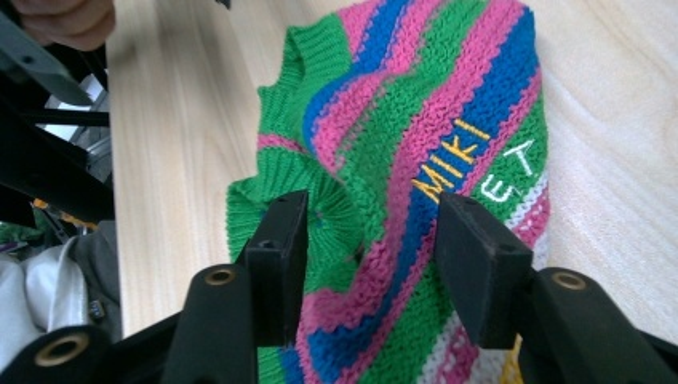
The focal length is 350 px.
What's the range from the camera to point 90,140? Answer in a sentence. Seen from the camera, point 90,140 lies at a depth of 128.2 cm.
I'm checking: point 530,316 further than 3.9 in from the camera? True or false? false
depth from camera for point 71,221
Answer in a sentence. The estimated depth of point 71,221 from the camera is 105.8 cm.
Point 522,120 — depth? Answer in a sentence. Point 522,120 sits 11.7 cm from the camera.
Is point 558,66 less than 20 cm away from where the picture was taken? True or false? true
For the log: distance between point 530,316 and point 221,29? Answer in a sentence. Point 530,316 and point 221,29 are 24.7 cm apart.
